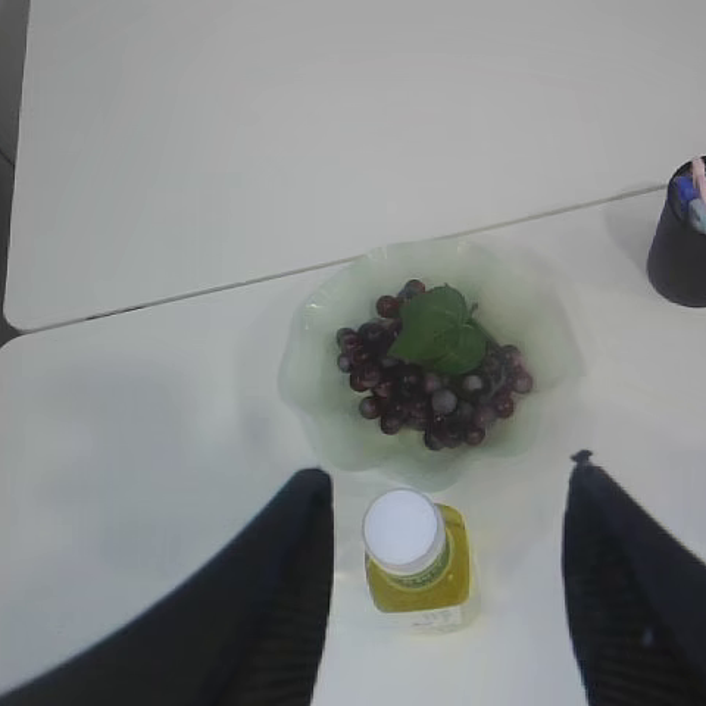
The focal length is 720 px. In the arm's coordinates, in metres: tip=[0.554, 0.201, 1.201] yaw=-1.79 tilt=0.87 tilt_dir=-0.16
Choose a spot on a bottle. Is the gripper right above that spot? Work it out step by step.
Bottle: pixel (419, 572)
Going straight down, the gripper lands at: (485, 678)
Gap right in the picture ~ -0.028 m
Gap up in the picture ~ 0.036 m
Picture right, in the arm's axes = (cos(yaw), sin(yaw)) = (cos(-1.79), sin(-1.79)) = (-0.217, -0.976)
Picture up, in the arm's axes = (-sin(yaw), cos(yaw)) = (0.976, -0.217)
Move = gap right * picture right + gap up * picture up = -0.028 * (-0.217, -0.976) + 0.036 * (0.976, -0.217) = (0.041, 0.020) m
New position = tip + move = (0.554, 0.201) + (0.041, 0.020) = (0.595, 0.221) m
Length of the move = sqrt(0.041**2 + 0.020**2) = 0.046 m
Lined up (within 0.02 m)? 0.046 >= 0.02, so no
